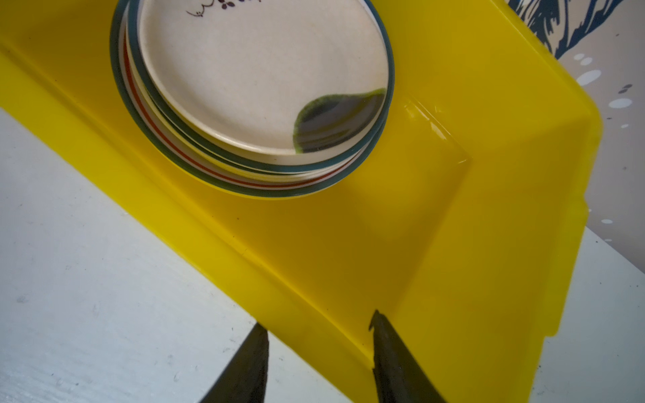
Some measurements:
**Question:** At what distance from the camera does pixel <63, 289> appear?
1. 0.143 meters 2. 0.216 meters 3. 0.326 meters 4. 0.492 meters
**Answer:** 1.

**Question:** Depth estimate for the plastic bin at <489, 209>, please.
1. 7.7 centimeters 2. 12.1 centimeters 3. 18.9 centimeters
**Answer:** 3.

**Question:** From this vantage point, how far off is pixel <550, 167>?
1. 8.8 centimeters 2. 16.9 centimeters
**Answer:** 2.

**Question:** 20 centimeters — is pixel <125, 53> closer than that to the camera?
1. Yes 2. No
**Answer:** 1.

